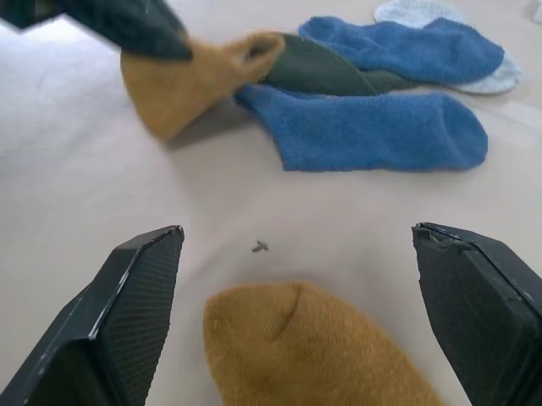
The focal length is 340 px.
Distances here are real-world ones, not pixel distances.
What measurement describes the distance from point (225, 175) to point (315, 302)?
0.331 ft

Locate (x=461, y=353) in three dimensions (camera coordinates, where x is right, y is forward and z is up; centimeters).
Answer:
(4.3, 7.2, -3.3)

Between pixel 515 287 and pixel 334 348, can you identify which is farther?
pixel 334 348

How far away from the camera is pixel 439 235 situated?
86 millimetres

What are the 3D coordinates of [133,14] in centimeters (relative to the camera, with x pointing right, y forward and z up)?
(-5.9, 14.8, 8.5)

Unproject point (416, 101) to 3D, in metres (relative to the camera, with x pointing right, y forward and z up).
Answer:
(0.101, 0.220, 0.068)

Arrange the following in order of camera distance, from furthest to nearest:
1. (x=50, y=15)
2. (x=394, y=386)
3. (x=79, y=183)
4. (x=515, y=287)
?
(x=79, y=183)
(x=50, y=15)
(x=394, y=386)
(x=515, y=287)

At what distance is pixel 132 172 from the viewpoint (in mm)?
206

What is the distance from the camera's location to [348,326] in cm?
13.2

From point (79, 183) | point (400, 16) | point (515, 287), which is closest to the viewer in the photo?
point (515, 287)

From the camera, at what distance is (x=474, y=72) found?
0.851ft

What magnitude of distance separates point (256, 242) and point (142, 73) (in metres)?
0.108

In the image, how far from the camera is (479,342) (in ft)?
0.217

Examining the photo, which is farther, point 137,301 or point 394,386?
point 394,386

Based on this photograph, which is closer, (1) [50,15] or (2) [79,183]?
(1) [50,15]

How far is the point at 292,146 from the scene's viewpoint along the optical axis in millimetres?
214

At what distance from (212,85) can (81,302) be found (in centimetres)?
14.9

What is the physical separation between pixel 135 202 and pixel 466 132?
0.212 meters

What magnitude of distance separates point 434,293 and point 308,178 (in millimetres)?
127

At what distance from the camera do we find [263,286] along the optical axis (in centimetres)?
14.0

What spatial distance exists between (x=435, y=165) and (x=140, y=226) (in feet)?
0.589

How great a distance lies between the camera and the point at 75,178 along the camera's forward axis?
202 millimetres

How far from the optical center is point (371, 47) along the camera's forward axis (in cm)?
27.9
